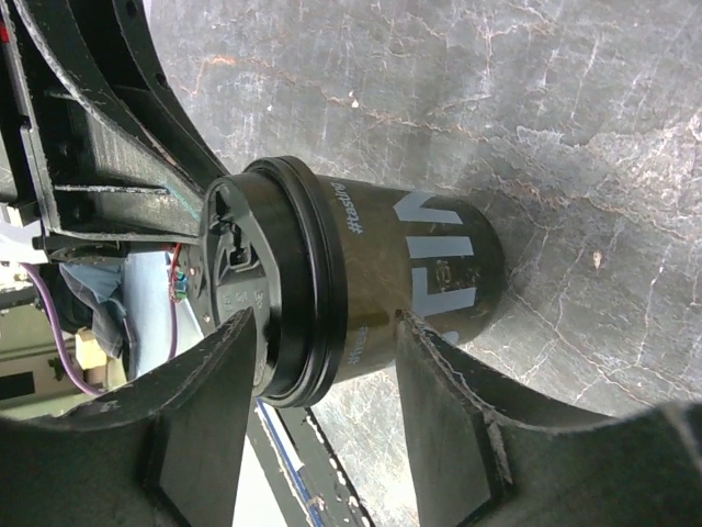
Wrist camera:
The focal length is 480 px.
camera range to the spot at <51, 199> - 20.0 centimetres.
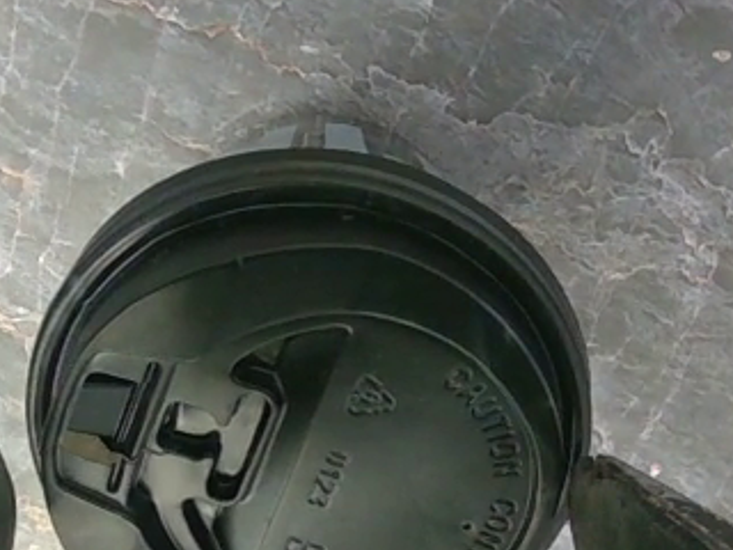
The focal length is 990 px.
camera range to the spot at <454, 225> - 14.1 centimetres.
